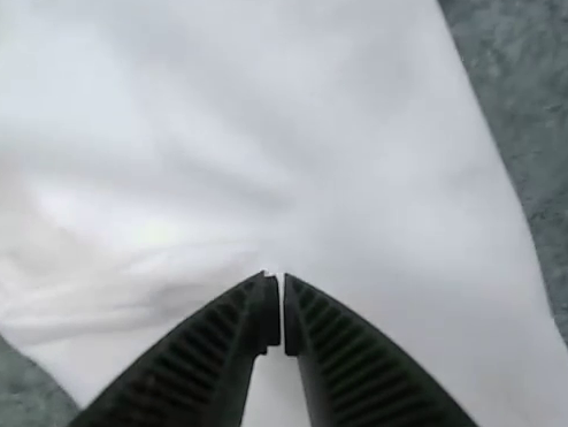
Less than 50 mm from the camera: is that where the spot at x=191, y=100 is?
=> no
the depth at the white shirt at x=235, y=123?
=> I'd say 13 cm.
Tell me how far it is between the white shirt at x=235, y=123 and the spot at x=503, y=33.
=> Just about 7 cm.
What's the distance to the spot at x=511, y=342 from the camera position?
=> Estimated at 15 cm.
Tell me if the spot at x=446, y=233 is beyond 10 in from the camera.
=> no
